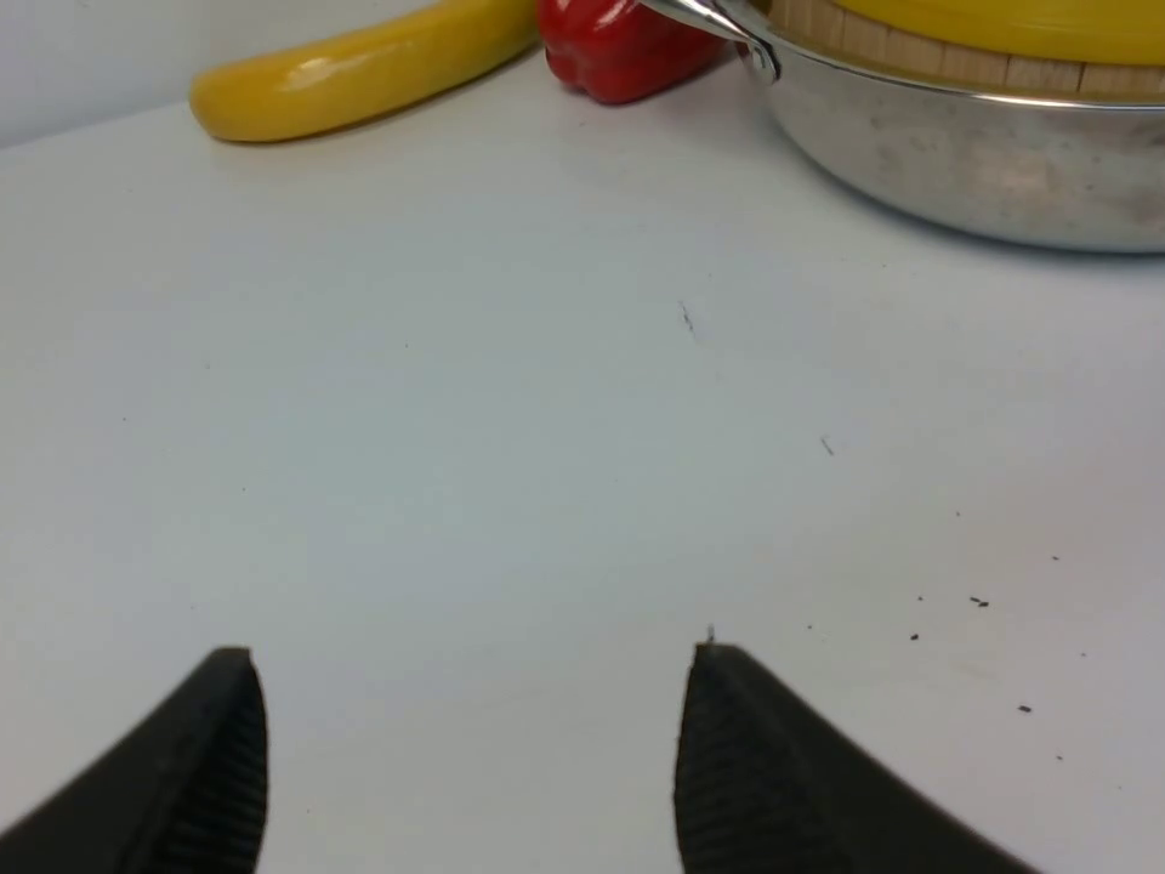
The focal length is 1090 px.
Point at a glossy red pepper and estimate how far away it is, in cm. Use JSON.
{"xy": [623, 52], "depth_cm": 43.9}
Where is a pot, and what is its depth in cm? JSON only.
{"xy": [1066, 174], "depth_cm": 30.7}
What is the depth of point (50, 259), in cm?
46.4
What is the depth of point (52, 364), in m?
0.41
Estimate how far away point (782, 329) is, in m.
0.35
